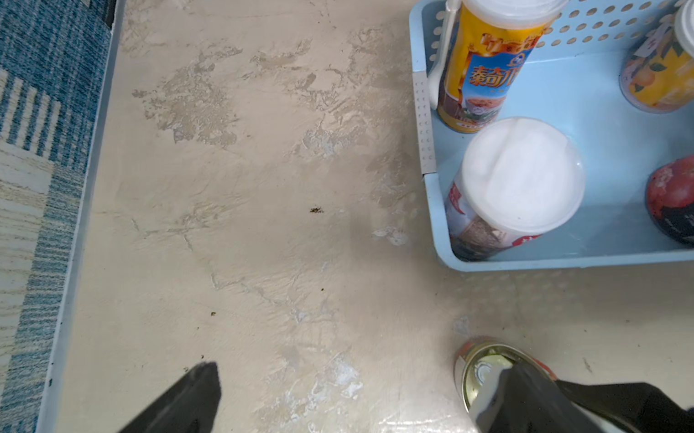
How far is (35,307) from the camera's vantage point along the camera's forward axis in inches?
12.72

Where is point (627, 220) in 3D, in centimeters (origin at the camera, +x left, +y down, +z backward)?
(-25.5, 0.3, -26.2)

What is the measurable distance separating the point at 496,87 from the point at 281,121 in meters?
0.215

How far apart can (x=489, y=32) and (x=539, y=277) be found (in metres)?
0.197

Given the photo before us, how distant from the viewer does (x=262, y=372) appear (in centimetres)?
28.2

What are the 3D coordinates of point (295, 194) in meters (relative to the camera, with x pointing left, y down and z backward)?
(0.052, -0.021, -0.314)

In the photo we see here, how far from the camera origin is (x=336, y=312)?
0.933 feet

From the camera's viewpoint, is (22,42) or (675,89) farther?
(22,42)

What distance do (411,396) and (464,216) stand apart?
15.9cm

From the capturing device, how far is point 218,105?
35.0 cm

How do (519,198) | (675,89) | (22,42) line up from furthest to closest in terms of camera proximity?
(22,42), (675,89), (519,198)

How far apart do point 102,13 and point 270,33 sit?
0.222 meters

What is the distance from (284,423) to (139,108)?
13.86 inches

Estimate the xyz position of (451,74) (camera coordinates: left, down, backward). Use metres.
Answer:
(-0.085, -0.107, -0.239)

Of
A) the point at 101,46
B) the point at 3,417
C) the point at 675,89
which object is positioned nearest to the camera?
the point at 675,89

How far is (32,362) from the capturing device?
320mm

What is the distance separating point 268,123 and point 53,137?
23.0cm

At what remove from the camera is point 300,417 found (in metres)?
0.271

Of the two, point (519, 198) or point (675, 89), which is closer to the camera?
point (519, 198)

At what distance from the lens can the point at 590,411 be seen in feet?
0.522

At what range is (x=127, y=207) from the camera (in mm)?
340

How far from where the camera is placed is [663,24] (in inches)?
9.59
